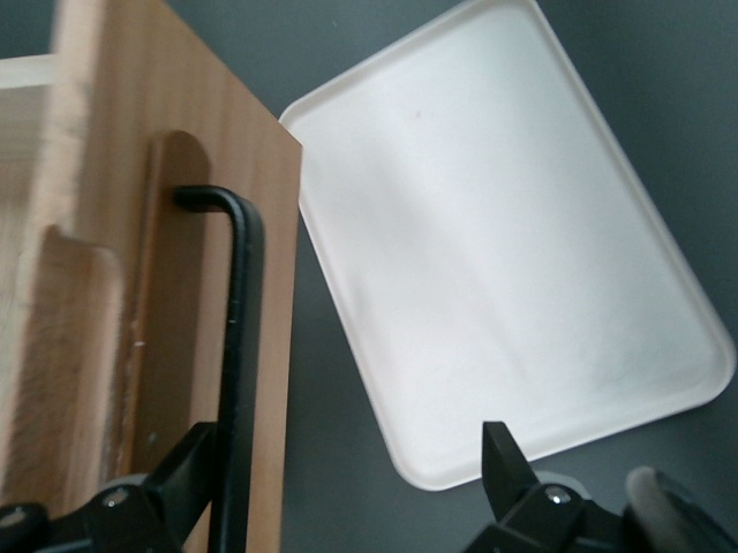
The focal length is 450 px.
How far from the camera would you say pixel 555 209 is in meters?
0.373

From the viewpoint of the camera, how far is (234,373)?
0.451 ft

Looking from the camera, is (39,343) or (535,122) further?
(535,122)

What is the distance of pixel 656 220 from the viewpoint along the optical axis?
1.144 ft

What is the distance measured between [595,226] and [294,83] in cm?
32.5

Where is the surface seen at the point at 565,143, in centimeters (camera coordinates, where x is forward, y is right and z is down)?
(37.6, 16.3, -11.4)

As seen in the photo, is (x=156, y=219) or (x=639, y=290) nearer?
(x=156, y=219)

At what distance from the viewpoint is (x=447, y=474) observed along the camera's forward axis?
37.4cm

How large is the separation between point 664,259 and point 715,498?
178 millimetres

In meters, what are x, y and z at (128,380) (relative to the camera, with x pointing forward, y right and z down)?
(0.137, -0.076, 0.032)

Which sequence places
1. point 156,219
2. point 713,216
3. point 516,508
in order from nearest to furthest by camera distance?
point 516,508, point 156,219, point 713,216

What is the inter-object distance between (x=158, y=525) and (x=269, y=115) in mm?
192

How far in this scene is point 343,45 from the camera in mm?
451

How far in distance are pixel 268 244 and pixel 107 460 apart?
116 millimetres

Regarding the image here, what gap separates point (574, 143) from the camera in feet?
1.226

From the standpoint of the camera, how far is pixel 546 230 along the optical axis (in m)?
0.373

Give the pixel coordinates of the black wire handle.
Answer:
(236, 347)

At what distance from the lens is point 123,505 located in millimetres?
93
